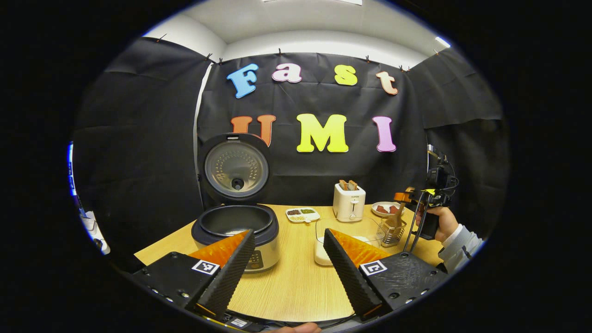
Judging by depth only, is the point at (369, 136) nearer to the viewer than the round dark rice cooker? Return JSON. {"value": false}
